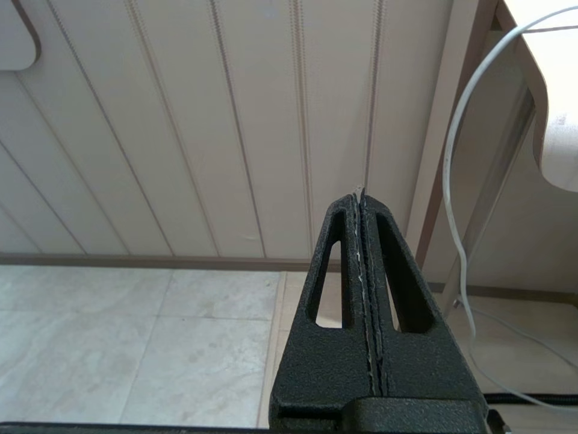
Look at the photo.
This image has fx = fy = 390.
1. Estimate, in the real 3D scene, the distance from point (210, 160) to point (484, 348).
70.8 cm
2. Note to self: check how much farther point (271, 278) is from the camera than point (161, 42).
36.6 cm
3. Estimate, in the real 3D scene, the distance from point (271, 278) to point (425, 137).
50.7 cm
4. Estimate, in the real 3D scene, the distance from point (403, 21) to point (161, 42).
35.8 cm
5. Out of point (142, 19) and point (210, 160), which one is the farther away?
Point (210, 160)
